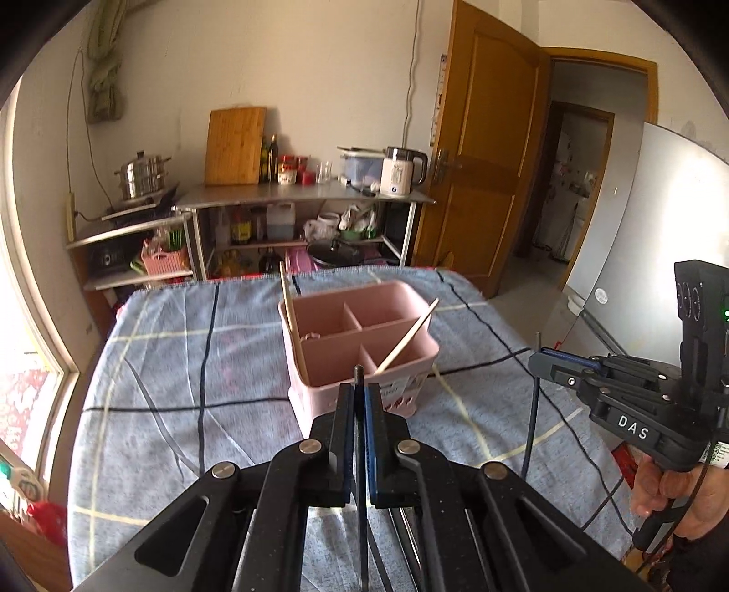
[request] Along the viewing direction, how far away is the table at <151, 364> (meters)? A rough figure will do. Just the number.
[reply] 0.34
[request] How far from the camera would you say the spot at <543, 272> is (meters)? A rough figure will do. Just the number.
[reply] 2.70
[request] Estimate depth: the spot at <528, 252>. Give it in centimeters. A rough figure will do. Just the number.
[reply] 294
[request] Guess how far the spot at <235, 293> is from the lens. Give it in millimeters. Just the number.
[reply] 502
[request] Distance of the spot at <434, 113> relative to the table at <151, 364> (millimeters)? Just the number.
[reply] 1868
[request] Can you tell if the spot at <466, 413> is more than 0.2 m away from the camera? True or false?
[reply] True.
